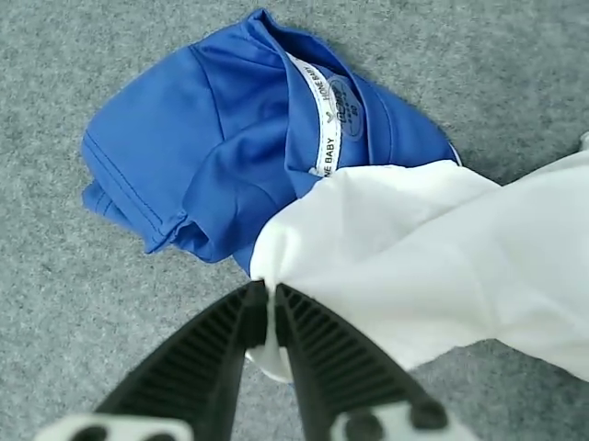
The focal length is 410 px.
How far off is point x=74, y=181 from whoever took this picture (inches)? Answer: 11.2 inches.
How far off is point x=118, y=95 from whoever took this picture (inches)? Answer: 10.3 inches.
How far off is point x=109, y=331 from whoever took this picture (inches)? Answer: 10.7 inches.
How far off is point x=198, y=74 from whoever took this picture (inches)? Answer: 10.0 inches.
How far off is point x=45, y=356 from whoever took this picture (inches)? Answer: 10.9 inches.
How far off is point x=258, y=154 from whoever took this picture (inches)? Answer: 8.5 inches.
